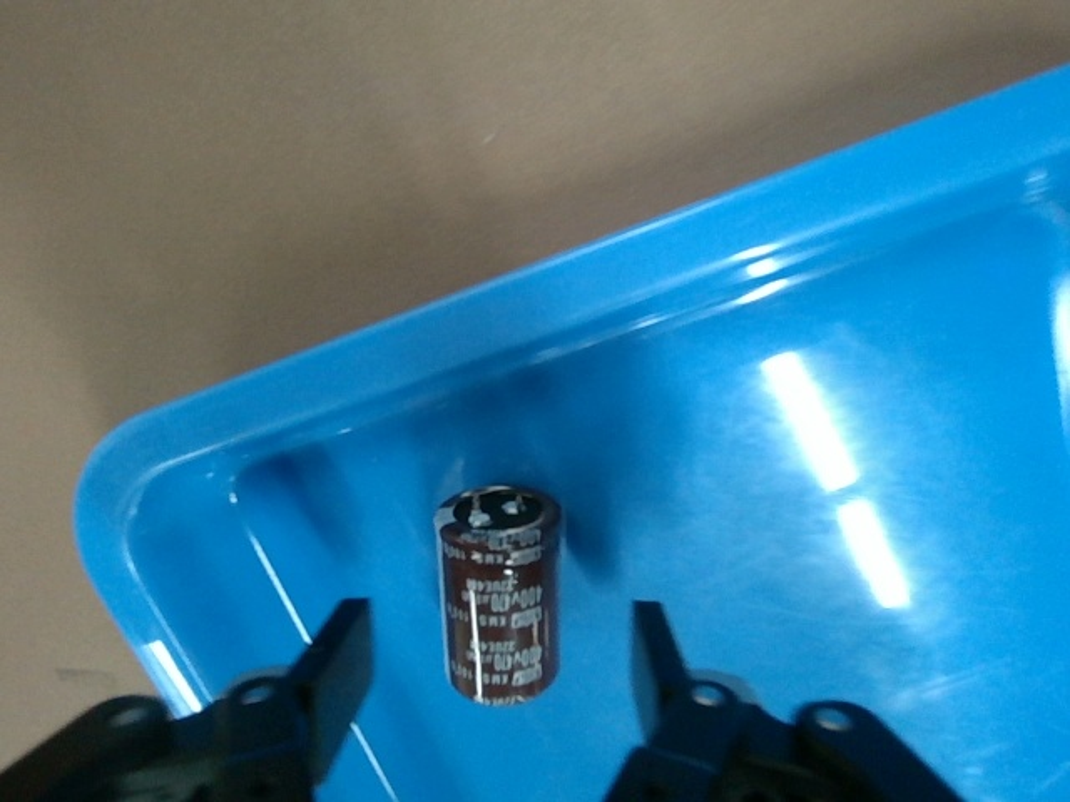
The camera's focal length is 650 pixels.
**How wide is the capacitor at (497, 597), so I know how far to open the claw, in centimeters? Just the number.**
2.6

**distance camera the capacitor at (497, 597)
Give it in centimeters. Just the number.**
14.4

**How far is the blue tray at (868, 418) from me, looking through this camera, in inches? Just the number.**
6.0

